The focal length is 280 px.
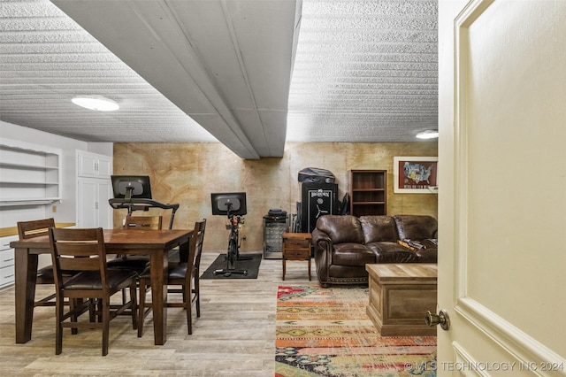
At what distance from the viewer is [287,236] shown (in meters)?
4.22

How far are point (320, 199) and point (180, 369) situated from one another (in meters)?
4.02

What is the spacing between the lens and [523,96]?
1.80ft

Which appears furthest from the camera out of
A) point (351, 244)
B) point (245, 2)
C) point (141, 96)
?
point (351, 244)

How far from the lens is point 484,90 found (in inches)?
26.6

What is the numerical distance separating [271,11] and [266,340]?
2.47m

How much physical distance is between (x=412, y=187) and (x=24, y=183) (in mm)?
7108

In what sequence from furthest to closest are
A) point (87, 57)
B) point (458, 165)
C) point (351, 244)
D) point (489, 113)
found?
point (351, 244), point (87, 57), point (458, 165), point (489, 113)

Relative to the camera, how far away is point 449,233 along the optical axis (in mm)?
829

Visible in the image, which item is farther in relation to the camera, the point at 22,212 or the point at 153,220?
the point at 22,212

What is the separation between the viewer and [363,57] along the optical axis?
233cm

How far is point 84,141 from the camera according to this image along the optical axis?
5930 mm

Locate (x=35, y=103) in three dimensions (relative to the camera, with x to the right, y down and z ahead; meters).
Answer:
(-3.12, -1.07, 3.56)

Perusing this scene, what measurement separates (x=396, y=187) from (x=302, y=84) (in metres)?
4.02

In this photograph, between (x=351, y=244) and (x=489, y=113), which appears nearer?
(x=489, y=113)

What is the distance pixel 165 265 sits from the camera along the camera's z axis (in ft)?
8.10

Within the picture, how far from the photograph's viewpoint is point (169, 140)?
5789mm

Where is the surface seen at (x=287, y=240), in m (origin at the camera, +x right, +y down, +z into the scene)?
(0.07, 0.77, 4.21)

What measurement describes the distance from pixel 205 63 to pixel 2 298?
3930 millimetres

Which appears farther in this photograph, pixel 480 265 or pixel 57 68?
pixel 57 68

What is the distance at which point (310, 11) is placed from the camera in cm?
176

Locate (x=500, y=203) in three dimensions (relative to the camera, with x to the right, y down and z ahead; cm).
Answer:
(47, 3, 61)

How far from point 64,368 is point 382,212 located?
213 inches
